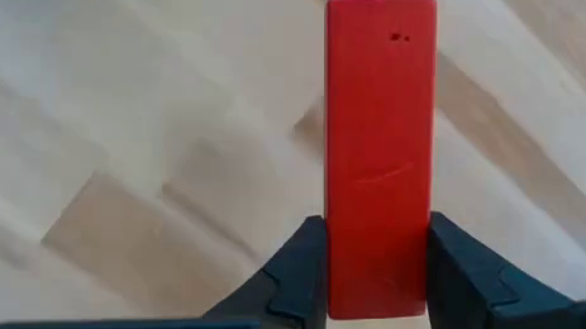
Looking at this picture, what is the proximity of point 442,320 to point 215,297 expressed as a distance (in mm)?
117

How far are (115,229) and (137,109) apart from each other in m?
0.048

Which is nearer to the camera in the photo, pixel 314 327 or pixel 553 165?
pixel 314 327

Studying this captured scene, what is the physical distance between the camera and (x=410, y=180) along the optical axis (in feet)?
0.287

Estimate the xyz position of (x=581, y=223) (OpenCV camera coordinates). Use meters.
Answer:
(0.126, 0.026, 0.167)

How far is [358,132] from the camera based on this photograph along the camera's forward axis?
0.086m

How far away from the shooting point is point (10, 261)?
0.167 metres

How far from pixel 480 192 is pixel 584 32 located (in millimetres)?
74

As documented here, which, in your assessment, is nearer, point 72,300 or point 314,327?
point 314,327

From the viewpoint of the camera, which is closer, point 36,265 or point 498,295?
point 498,295

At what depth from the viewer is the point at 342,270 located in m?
0.091

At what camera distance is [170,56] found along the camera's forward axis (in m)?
0.149

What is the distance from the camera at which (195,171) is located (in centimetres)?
15.9

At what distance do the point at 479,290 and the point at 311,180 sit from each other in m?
0.101

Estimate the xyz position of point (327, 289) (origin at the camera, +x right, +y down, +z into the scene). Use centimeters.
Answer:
(0.8, 2.8, 9.1)

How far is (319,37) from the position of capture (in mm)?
147

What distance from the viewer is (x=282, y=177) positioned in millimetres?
160
